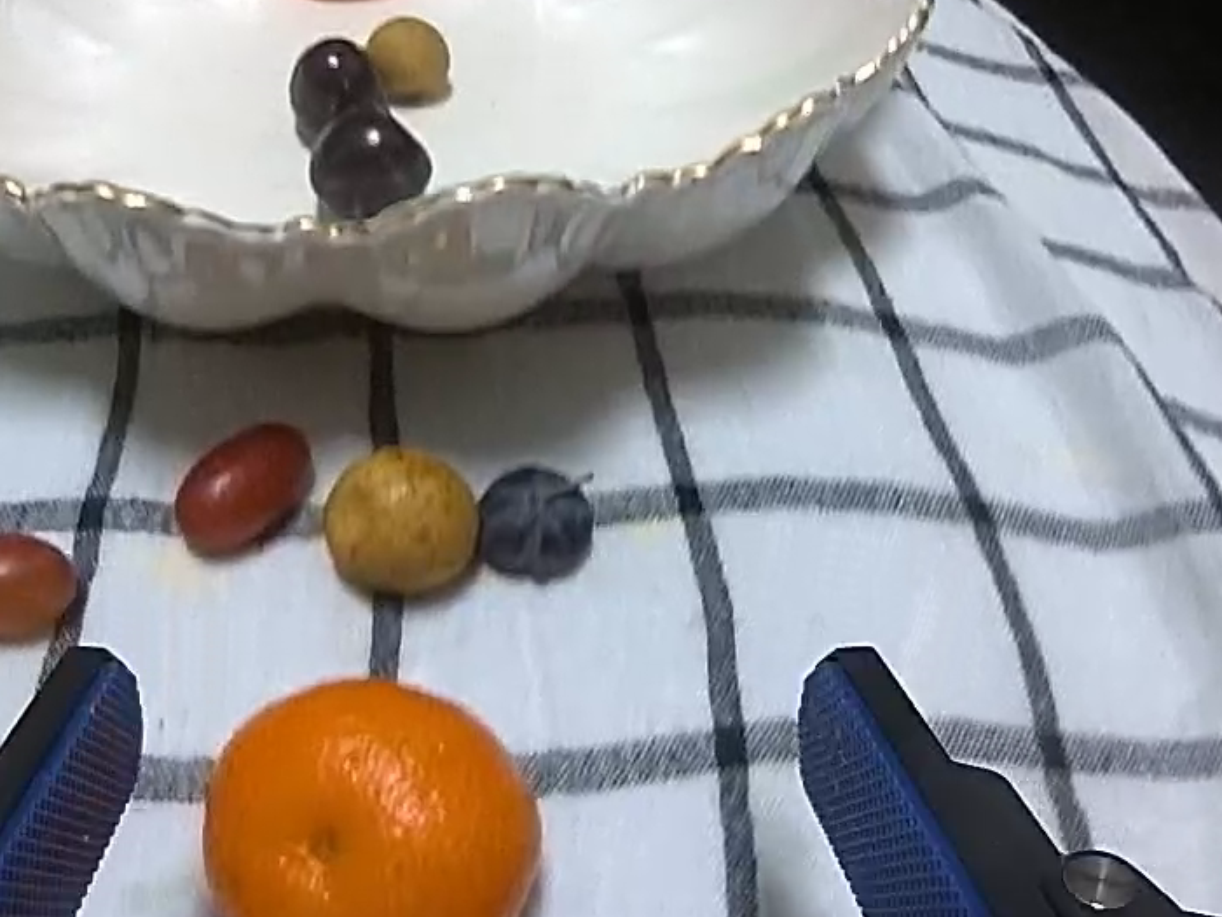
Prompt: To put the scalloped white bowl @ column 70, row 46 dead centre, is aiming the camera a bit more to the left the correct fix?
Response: yes

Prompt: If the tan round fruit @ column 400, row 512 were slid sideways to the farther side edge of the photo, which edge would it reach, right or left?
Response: right

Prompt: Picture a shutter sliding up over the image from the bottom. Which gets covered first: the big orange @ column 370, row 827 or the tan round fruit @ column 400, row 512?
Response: the big orange

